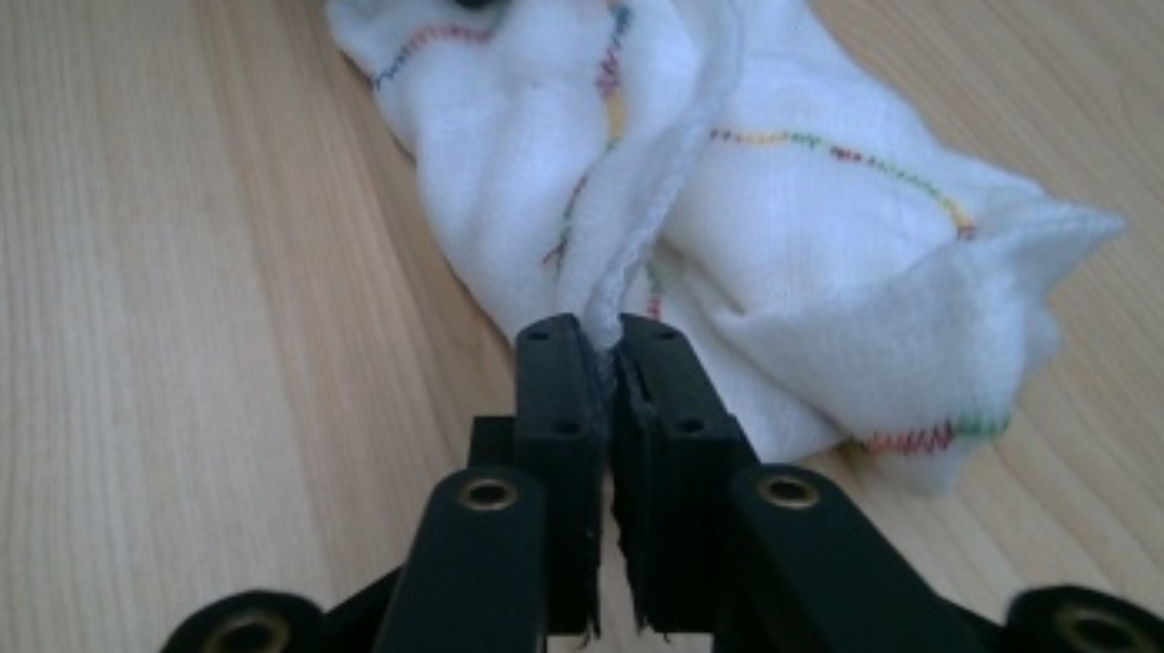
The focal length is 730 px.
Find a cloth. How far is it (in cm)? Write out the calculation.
Pixel: (745, 214)
Edge pixels: (502, 4), (993, 435)
Span in pixels = sqrt((993 - 502)^2 + (435 - 4)^2) = 653 px
Actual span: about 12.6 cm
Distance from the camera = focal length * actual span / span in pixels = 730 * 12.6 / 653 = 14.1 cm
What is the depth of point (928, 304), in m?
0.11
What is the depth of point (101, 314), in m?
0.15
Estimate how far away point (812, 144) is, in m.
0.15
